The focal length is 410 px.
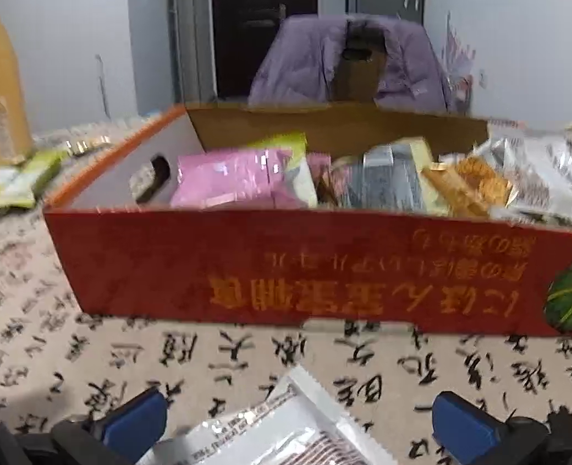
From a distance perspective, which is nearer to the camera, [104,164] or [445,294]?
[445,294]

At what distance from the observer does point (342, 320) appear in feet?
0.686

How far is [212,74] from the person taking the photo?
444.1 cm

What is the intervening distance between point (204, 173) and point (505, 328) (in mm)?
190

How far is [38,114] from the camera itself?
100.92 inches

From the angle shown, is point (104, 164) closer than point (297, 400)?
No

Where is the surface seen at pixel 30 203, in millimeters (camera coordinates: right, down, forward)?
(-260, -40, 360)

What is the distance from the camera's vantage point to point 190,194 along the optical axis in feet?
0.718

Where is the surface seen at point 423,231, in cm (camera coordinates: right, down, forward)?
(5.7, -0.1, 16.4)

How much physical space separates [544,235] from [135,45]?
2.886 metres

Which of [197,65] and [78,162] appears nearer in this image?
[78,162]

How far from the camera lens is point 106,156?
0.245m

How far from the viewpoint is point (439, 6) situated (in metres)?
2.248

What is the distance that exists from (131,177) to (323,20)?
3.422 ft

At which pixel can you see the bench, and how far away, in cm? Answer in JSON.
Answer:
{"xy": [410, 374], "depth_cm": 17.4}

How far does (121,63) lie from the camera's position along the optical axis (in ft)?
8.000

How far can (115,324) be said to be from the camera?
0.690 ft

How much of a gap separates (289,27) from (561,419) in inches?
48.41
